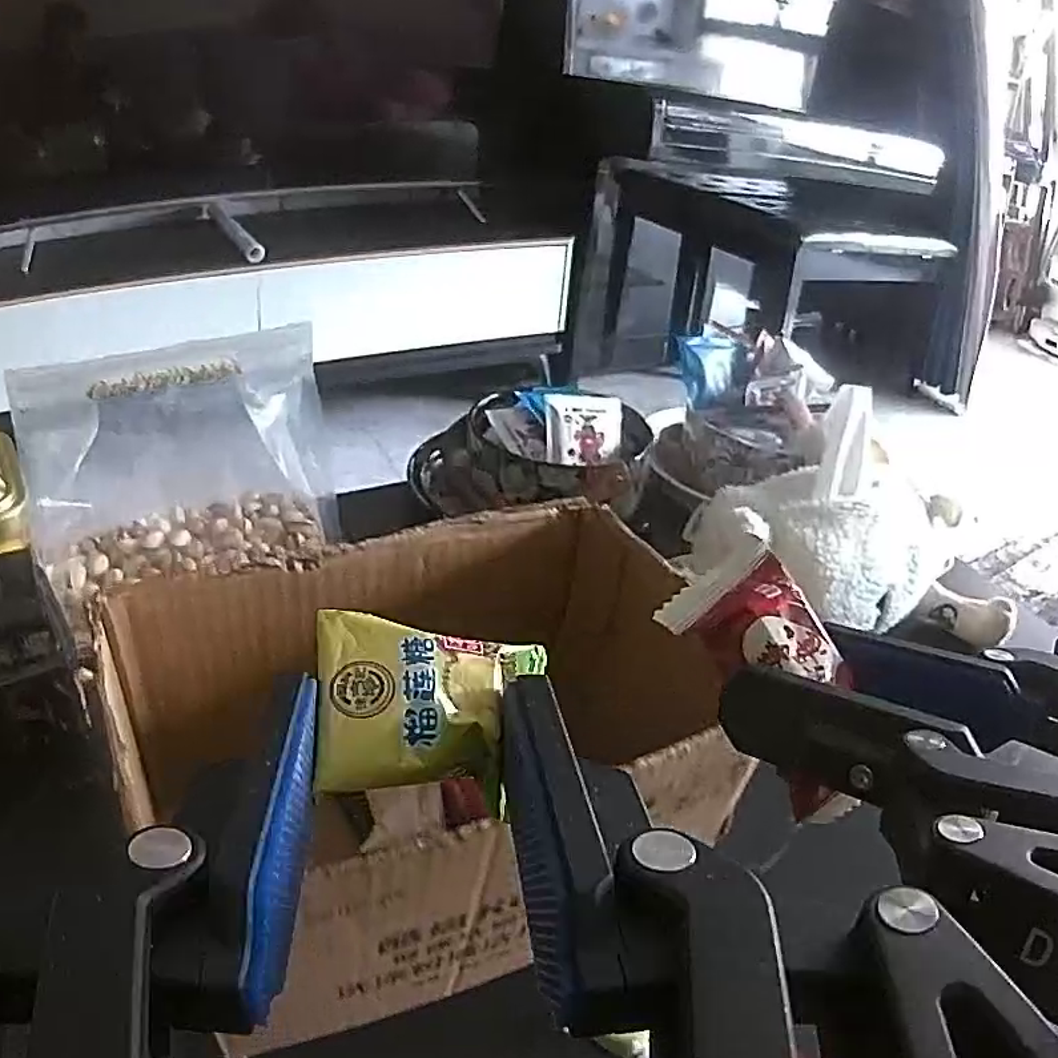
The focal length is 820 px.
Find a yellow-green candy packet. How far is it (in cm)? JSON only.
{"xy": [407, 705], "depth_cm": 12.1}
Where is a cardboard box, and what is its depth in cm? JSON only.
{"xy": [415, 922], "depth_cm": 24.9}
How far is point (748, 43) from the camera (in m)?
1.715
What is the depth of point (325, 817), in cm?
38.3
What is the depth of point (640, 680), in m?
0.370
